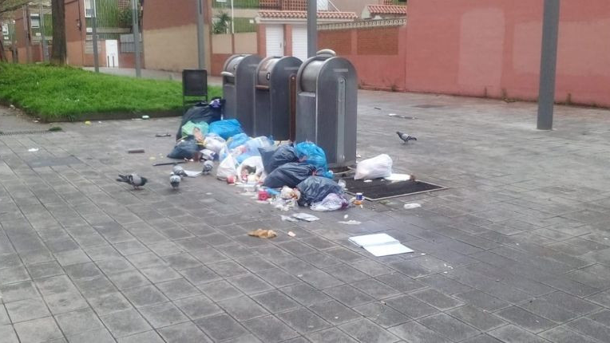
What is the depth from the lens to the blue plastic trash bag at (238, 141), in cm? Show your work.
Opposite edges: (227, 147), (249, 137)
Actual size across the line of sight ≈ 34.0 cm
Apparent size = √((249 − 227)² + (147 − 137)²) = 24 px
Focal length ≈ 630 px
Depth = focal length × actual size ÷ apparent size = 630 × 34.0 ÷ 24 = 892.5 cm
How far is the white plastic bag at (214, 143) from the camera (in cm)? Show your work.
Opposite edges: (205, 137), (226, 147)
Actual size across the line of sight ≈ 32.6 cm
Apparent size = √((226 − 205)² + (147 − 137)²) = 23 px
Depth = focal length × actual size ÷ apparent size = 630 × 32.6 ÷ 23 = 893.0 cm
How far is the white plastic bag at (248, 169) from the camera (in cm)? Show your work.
Opposite edges: (236, 168), (264, 168)
Actual size across the line of sight ≈ 33.2 cm
Apparent size = 264 − 236 = 28 px
Depth = focal length × actual size ÷ apparent size = 630 × 33.2 ÷ 28 = 747.0 cm
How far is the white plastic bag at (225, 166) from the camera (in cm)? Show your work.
Opposite edges: (226, 156), (226, 179)
Actual size across the line of sight ≈ 27.7 cm
Apparent size = 179 − 156 = 23 px
Depth = focal length × actual size ÷ apparent size = 630 × 27.7 ÷ 23 = 758.7 cm
